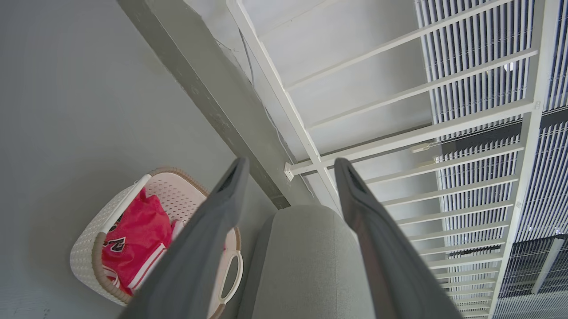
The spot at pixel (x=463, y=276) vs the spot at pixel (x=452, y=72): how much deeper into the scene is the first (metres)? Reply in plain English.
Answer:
Something like 0.643 m.
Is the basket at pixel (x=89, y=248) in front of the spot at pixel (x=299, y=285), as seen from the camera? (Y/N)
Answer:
Y.
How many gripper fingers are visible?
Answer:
Two
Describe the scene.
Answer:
A two-fingered gripper hangs over a grey floor near a woven-look container holding red and white fabric. A grey, rounded padded-looking object sits beside it. Pale railings and slatted panels run along the right side of the tilted view.
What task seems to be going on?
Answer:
Handling laundry or clothing
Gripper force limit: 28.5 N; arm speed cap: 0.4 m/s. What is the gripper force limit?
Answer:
The gripper force limit is 28.5 N.
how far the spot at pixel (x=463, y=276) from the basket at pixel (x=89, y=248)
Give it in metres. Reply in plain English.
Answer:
I get 1.939 m.
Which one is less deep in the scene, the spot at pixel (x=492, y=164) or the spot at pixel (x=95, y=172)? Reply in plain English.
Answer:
The spot at pixel (x=95, y=172) sits closer.
